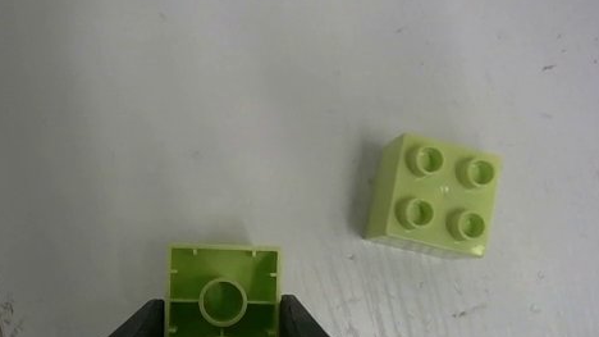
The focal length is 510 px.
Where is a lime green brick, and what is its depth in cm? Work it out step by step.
Location: (434, 189)
Endpoints: (375, 184), (493, 208)
Size in the image = √((493 - 375)² + (208 - 184)²) = 120 px
True size ≈ 3.5 cm
Distance from the camera = focal length × true size / size in the image = 510 × 3.5 / 120 = 14.9 cm
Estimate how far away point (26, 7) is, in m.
0.162
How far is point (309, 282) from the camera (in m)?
0.163
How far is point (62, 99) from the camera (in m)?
0.161
